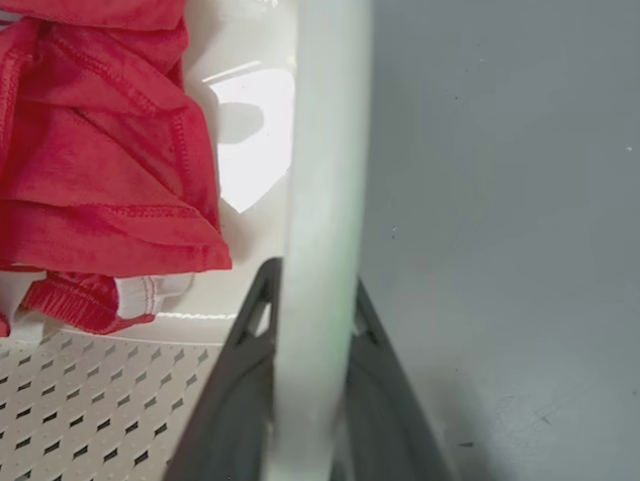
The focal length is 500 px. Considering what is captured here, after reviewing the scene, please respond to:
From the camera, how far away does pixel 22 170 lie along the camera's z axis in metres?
0.226

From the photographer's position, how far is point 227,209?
0.273 meters

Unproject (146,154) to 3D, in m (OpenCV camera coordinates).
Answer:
(-0.089, -0.044, 0.249)

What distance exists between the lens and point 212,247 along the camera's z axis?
25.7 centimetres

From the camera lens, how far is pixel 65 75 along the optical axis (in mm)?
231

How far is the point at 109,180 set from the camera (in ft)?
0.767

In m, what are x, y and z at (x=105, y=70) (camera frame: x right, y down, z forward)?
(-0.103, -0.082, 0.233)

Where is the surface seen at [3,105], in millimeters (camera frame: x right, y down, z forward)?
(-139, -59, 211)

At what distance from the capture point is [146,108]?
0.242m

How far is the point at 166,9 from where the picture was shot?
0.782 ft

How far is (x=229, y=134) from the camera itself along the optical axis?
272mm

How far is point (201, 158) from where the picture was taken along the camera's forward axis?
0.847 ft
